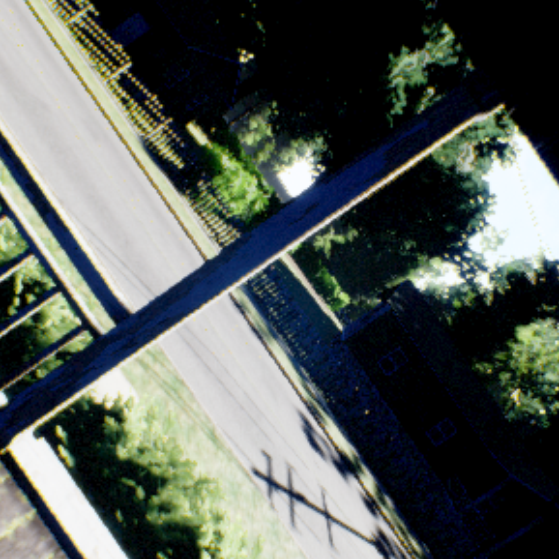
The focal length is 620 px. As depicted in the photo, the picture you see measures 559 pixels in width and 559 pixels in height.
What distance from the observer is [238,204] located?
2912 centimetres

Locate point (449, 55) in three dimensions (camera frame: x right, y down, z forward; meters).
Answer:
(11.67, -15.06, 41.26)

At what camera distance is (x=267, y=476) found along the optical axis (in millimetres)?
11203

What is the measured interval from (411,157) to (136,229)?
37.6ft

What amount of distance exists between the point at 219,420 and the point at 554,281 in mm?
51997

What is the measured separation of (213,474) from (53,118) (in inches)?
350

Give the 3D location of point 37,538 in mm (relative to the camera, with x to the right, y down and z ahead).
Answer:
(-1302, 1425, 3478)

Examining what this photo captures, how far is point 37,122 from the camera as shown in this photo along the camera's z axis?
1262 cm

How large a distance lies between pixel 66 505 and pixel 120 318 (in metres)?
1.18

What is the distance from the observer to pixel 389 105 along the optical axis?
1472 inches

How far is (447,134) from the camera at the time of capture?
10.9 feet

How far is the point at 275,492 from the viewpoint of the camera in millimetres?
11035

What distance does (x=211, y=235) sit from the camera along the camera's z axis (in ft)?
78.1

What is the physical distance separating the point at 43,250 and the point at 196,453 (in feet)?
18.5

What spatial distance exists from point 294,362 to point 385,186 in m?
20.9

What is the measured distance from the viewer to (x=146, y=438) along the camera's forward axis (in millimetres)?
6292

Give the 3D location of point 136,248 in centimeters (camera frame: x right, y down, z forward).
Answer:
(-288, -62, 1312)

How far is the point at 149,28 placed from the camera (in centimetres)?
3592
